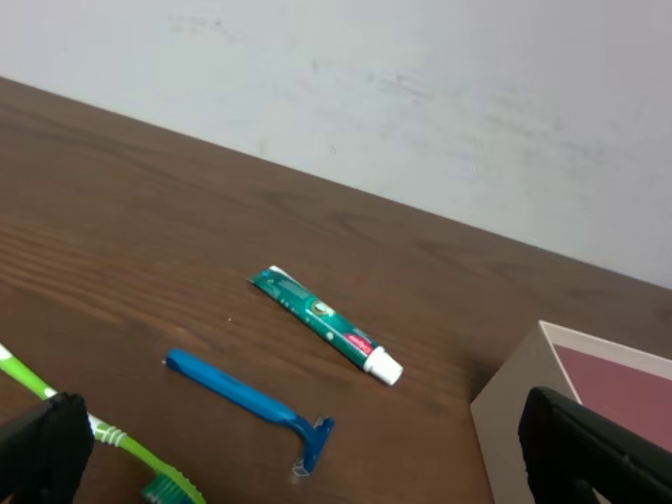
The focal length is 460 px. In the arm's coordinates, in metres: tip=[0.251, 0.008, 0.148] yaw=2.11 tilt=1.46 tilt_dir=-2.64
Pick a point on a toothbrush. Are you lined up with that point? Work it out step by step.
Toothbrush: at (112, 436)
Where the gripper would land if it went straight down: below the image
Gap right in the image ≈ -0.052 m
Gap up in the image ≈ 0.090 m
Image right, in the arm's axes = (cos(yaw), sin(yaw)) = (cos(2.11), sin(2.11)) = (-0.513, 0.858)
Image up, in the arm's axes = (-sin(yaw), cos(yaw)) = (-0.858, -0.513)
Move = gap right × image right + gap up × image up = -0.052 × (-0.513, 0.858) + 0.090 × (-0.858, -0.513) = (-0.051, -0.091) m
Target = tip + move = (0.251, 0.008) + (-0.051, -0.091) = (0.200, -0.083) m
Length of the move = √((-0.051)² + (-0.091)²) = 0.104 m
Lined up (within 0.02 m)? 0.104 ≥ 0.02, so no
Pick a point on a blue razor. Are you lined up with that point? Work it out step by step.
Blue razor: at (184, 363)
Where the gripper would land if it went straight down: below the image
Gap right in the image ≈ -0.025 m
Gap up in the image ≈ 0.145 m
Image right, in the arm's axes = (cos(yaw), sin(yaw)) = (cos(2.11), sin(2.11)) = (-0.513, 0.858)
Image up, in the arm's axes = (-sin(yaw), cos(yaw)) = (-0.858, -0.513)
Move = gap right × image right + gap up × image up = -0.025 × (-0.513, 0.858) + 0.145 × (-0.858, -0.513) = (-0.112, -0.096) m
Target = tip + move = (0.251, 0.008) + (-0.112, -0.096) = (0.139, -0.088) m
Length of the move = √((-0.112)² + (-0.096)²) = 0.148 m
Lined up (within 0.02 m)? 0.148 ≥ 0.02, so no
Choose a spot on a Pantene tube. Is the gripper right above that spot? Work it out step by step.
Pantene tube: at (367, 354)
Where the gripper would land if it went straight down: below the image
Gap right in the image ≈ 0.102 m
Gap up in the image ≈ 0.180 m
Image right, in the arm's axes = (cos(yaw), sin(yaw)) = (cos(2.11), sin(2.11)) = (-0.513, 0.858)
Image up, in the arm's axes = (-sin(yaw), cos(yaw)) = (-0.858, -0.513)
Move = gap right × image right + gap up × image up = 0.102 × (-0.513, 0.858) + 0.180 × (-0.858, -0.513) = (-0.207, -0.005) m
Target = tip + move = (0.251, 0.008) + (-0.207, -0.005) = (0.044, 0.003) m
Length of the move = √((-0.207)² + (-0.005)²) = 0.207 m
Lined up (within 0.02 m)? 0.207 ≥ 0.02, so no
